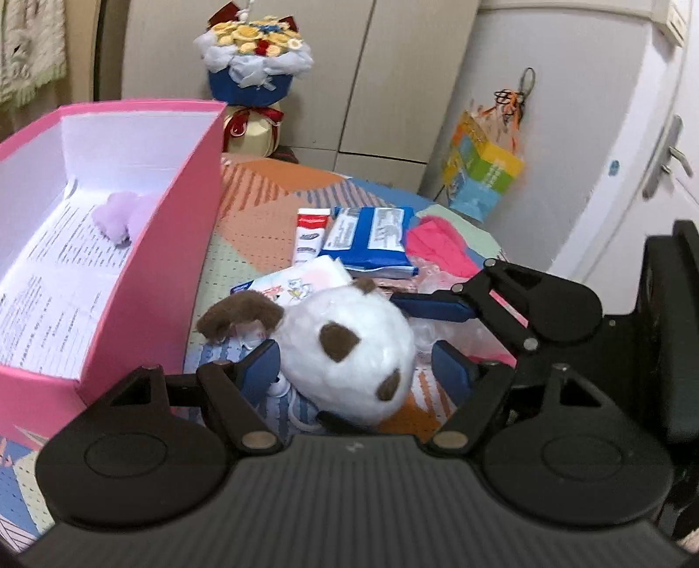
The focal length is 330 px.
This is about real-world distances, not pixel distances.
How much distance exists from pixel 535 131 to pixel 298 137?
69.2 cm

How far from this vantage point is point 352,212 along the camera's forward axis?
324 millimetres

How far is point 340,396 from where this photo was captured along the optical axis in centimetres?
15.4

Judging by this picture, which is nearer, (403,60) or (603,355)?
(603,355)

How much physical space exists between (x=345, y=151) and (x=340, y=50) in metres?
0.34

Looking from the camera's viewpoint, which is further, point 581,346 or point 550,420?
point 581,346

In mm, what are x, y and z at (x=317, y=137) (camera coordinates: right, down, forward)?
(-110, -419, 976)

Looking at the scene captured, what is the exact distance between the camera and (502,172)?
0.68 metres

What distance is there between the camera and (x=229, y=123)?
0.67 metres

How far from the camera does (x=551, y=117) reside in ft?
1.98

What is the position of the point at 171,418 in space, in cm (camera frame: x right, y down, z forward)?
(-4.1, 3.4, 6.1)

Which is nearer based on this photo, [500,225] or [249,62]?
[249,62]

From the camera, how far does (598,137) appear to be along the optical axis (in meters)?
0.48

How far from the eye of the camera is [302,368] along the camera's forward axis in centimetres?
16.0

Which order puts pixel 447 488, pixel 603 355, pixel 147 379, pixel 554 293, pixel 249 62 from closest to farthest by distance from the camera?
pixel 447 488 < pixel 147 379 < pixel 603 355 < pixel 554 293 < pixel 249 62

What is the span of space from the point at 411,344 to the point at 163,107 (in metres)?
0.30

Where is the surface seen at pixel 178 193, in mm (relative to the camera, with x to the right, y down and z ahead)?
(-92, -40, 152)

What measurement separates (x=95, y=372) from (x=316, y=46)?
97.9 cm

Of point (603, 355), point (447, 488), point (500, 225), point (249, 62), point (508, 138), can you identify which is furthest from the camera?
point (500, 225)

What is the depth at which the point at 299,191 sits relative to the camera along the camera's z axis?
1.350ft

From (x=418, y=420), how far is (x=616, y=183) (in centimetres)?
65.4

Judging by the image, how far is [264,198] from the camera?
1.223 ft

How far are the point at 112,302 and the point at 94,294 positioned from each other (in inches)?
6.70
